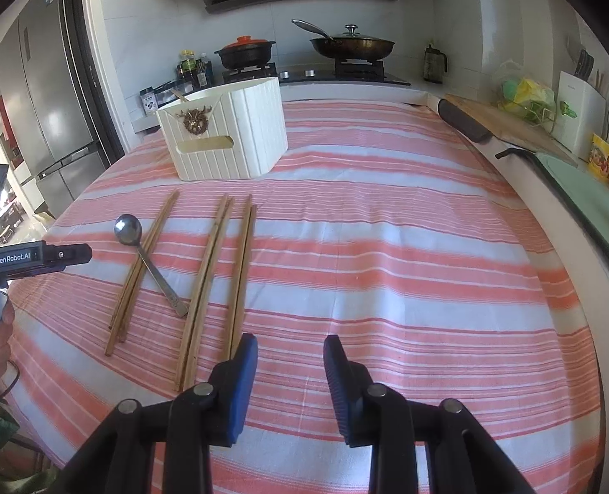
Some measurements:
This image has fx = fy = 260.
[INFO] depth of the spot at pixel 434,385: 13.1 cm
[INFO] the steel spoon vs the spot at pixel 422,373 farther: the steel spoon
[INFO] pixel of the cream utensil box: 227,150
